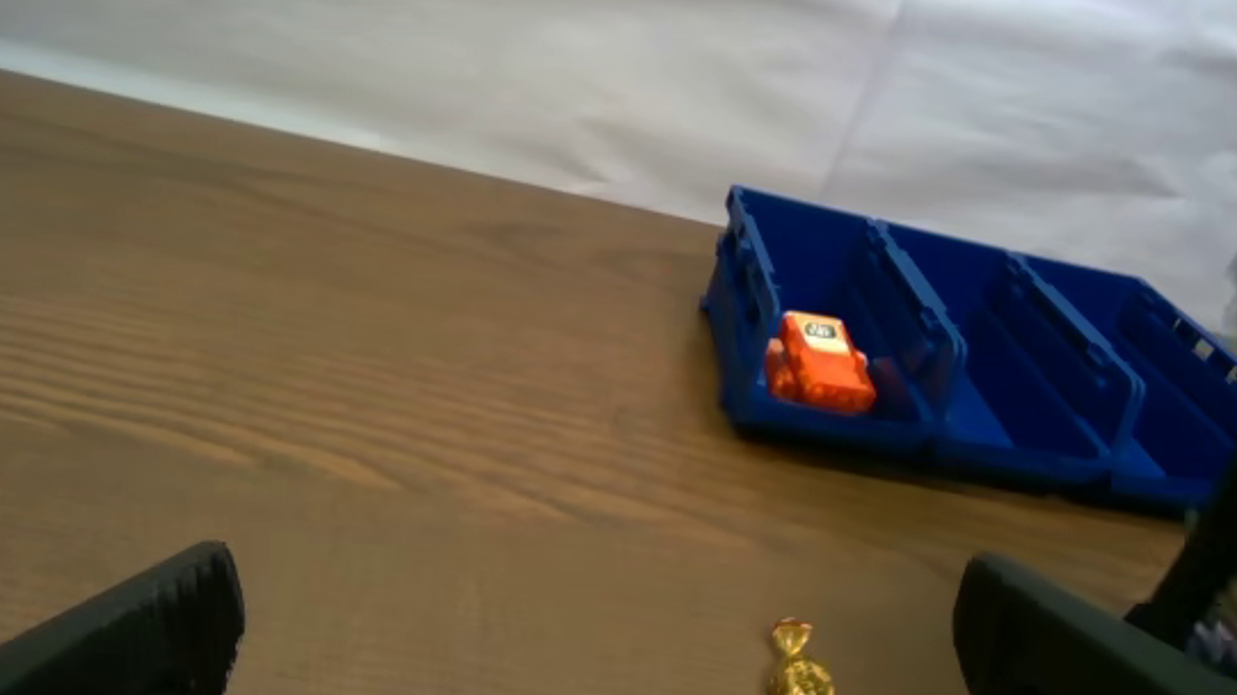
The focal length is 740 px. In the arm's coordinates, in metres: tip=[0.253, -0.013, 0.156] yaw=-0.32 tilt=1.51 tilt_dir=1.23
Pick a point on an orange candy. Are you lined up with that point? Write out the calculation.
Orange candy: at (817, 357)
Spot straight below the gripper: below the picture
Gap right in the picture ≈ 0.137 m
Gap up in the picture ≈ 0.272 m
Picture right, in the arm's axes = (cos(yaw), sin(yaw)) = (cos(-0.32), sin(-0.32)) = (0.949, -0.315)
Picture up, in the arm's axes = (-sin(yaw), cos(yaw)) = (0.315, 0.949)
Move = gap right × picture right + gap up × picture up = 0.137 × (0.949, -0.315) + 0.272 × (0.315, 0.949) = (0.216, 0.215) m
Goal = tip + move = (0.253, -0.013) + (0.216, 0.215) = (0.469, 0.202) m
Length of the move = √(0.216² + 0.215²) = 0.305 m
Lined up (within 0.02 m)? 0.305 ≥ 0.02, so no
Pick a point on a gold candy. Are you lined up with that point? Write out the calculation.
Gold candy: at (794, 675)
Spot straight below the gripper: below the picture
Gap right in the picture ≈ 0.110 m
Gap up in the picture ≈ 0.107 m
Picture right, in the arm's axes = (cos(yaw), sin(yaw)) = (cos(-0.32), sin(-0.32)) = (0.949, -0.315)
Picture up, in the arm's axes = (-sin(yaw), cos(yaw)) = (0.315, 0.949)
Move = gap right × picture right + gap up × picture up = 0.110 × (0.949, -0.315) + 0.107 × (0.315, 0.949) = (0.138, 0.067) m
Goal = tip + move = (0.253, -0.013) + (0.138, 0.067) = (0.391, 0.054) m
Length of the move = √(0.138² + 0.067²) = 0.153 m
Lined up (within 0.02 m)? 0.153 ≥ 0.02, so no
